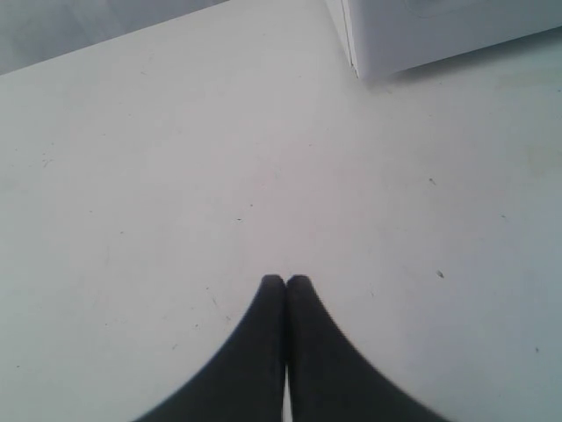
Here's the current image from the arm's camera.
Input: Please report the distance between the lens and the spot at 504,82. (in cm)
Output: approximately 39.2 centimeters
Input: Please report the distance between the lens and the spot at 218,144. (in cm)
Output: approximately 43.5 centimeters
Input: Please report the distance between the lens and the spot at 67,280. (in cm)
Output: approximately 35.1 centimeters
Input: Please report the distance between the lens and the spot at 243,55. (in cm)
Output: approximately 54.8 centimeters
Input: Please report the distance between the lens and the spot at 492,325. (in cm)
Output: approximately 23.7 centimeters
